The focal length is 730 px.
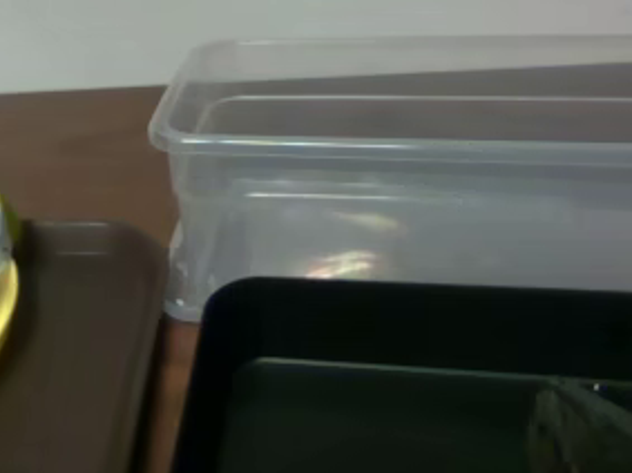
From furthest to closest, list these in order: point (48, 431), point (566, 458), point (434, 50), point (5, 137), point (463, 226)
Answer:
point (5, 137)
point (434, 50)
point (463, 226)
point (48, 431)
point (566, 458)

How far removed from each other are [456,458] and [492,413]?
0.095 ft

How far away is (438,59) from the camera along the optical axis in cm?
39.6

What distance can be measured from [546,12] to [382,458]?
433 mm

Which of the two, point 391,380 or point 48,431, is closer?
point 48,431

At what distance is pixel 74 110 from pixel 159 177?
5.44 inches

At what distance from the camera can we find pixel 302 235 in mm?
353

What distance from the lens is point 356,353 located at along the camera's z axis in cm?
34.0

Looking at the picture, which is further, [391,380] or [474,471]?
[391,380]

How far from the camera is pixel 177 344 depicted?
0.349 m

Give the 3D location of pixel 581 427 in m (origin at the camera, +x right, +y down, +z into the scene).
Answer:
(0.030, 0.022, 0.095)

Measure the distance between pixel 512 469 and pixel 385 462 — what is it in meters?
0.046

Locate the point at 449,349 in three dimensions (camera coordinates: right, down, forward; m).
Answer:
(0.055, 0.048, 0.337)

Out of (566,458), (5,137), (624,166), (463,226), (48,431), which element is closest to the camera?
(566,458)

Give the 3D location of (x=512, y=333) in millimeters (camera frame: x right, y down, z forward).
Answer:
(79, 40, 332)

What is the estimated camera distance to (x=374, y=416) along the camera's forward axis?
1.045 ft

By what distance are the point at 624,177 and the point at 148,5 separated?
37.8cm

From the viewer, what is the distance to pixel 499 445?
0.310 metres

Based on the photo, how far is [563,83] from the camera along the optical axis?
40.2 cm

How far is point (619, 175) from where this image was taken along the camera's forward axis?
1.118 feet

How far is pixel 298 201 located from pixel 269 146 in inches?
1.50

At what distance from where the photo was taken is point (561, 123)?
0.410m

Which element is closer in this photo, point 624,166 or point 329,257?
point 624,166
